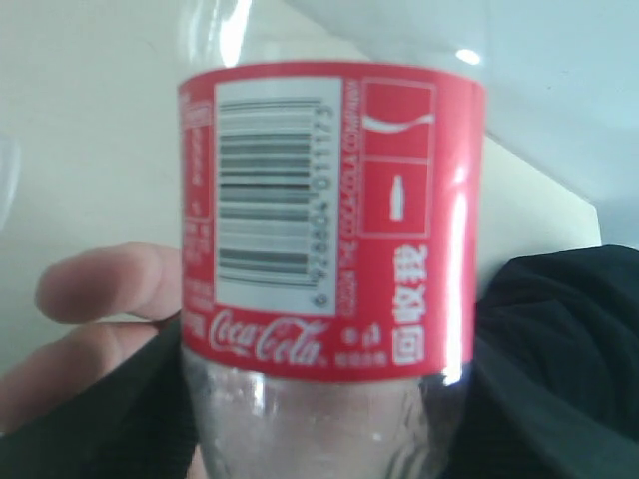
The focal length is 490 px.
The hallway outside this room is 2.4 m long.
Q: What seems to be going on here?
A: A plastic drink bottle seems to be being held or picked up.
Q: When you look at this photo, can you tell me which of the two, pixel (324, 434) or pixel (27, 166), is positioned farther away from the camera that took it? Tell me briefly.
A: Pixel (27, 166) is further.
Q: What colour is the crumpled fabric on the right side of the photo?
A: The fabric is black.
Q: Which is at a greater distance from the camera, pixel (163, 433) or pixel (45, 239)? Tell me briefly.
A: Pixel (45, 239) is the farther one.
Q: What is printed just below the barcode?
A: The Coca-Cola logo
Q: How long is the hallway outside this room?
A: The hallway is 2.4 m long.
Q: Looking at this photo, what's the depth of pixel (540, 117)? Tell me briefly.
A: I'd estimate 462 millimetres.
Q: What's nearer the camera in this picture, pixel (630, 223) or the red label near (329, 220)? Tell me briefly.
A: The red label near (329, 220) is nearer the lens.
